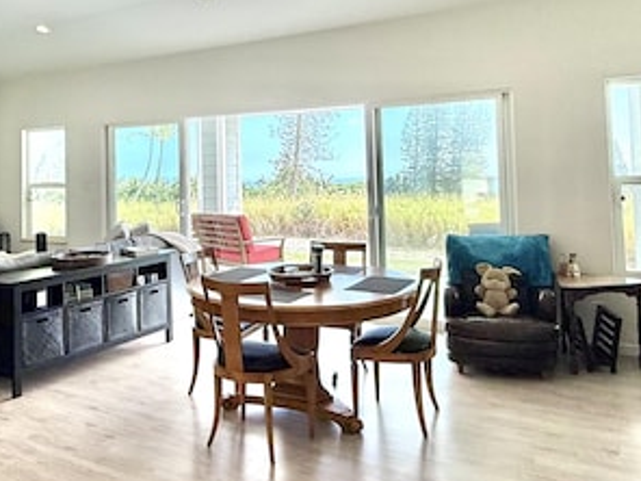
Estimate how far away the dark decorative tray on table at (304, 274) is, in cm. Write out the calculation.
Endpoints: (270, 276), (331, 274)
Physical span: about 36.7 cm
Apparent span = sqrt((331 - 270)^2 + (276 - 274)^2) = 61 px
Focal length: about 590 px
Depth = focal length * physical span / apparent span = 590 * 36.7 / 61 = 355.0 cm
